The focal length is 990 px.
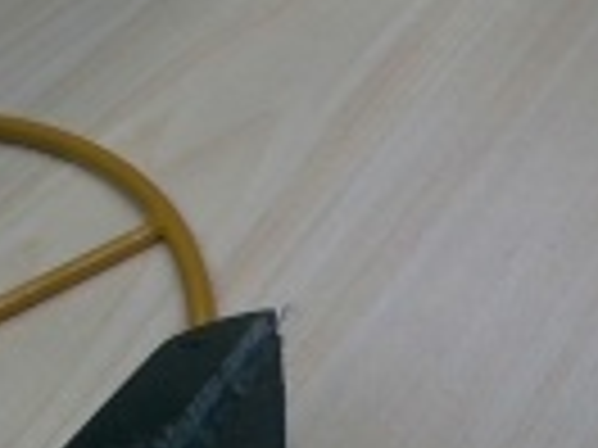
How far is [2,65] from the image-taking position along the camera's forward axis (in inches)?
10.08

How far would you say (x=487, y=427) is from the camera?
16.0 centimetres

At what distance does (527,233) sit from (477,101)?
0.132ft

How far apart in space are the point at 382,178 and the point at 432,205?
13mm

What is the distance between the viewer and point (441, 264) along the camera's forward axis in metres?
0.186

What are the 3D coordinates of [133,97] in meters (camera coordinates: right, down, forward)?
(-0.035, -0.028, 0.239)

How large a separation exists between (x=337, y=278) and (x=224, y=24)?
3.47 inches

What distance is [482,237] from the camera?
0.620 feet

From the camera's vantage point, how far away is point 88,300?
0.198 meters

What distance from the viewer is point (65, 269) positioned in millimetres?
202

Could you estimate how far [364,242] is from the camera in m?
0.194

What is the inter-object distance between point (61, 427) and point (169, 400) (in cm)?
10.1

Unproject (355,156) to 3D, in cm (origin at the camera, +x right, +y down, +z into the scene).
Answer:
(1.3, -1.4, 21.1)

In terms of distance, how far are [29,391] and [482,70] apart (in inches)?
4.53

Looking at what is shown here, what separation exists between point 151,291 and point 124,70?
0.232 ft

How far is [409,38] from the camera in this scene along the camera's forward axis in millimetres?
235

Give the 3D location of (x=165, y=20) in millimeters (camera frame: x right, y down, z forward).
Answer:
(-30, -49, 257)

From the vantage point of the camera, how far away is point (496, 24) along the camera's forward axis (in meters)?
0.232
